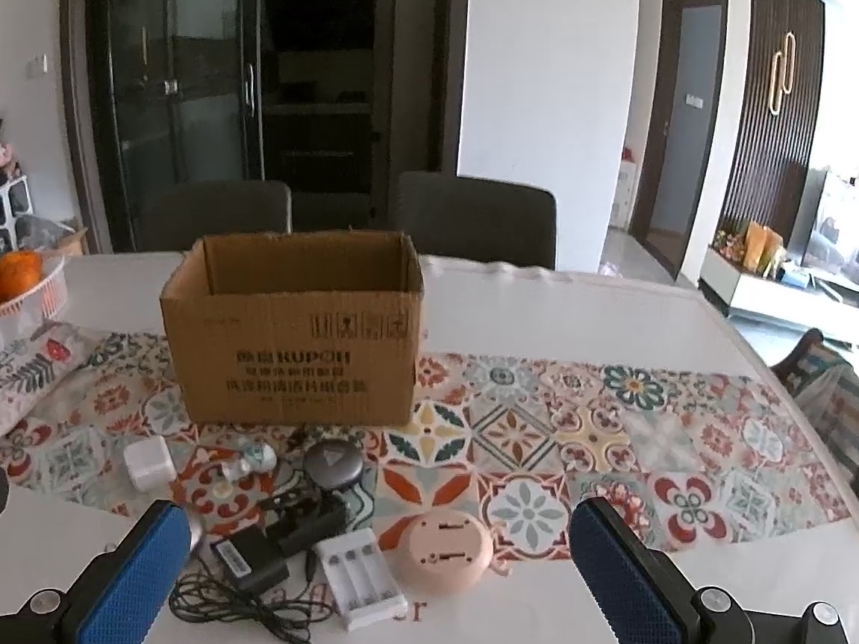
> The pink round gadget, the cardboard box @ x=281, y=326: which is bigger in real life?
the cardboard box
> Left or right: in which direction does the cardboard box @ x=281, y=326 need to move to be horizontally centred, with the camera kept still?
right
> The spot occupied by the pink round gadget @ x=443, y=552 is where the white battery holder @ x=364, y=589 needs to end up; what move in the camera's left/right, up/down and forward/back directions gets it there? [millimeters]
right: 58 mm, up: 31 mm, back: 3 mm
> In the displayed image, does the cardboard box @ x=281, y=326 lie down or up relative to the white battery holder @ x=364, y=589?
up
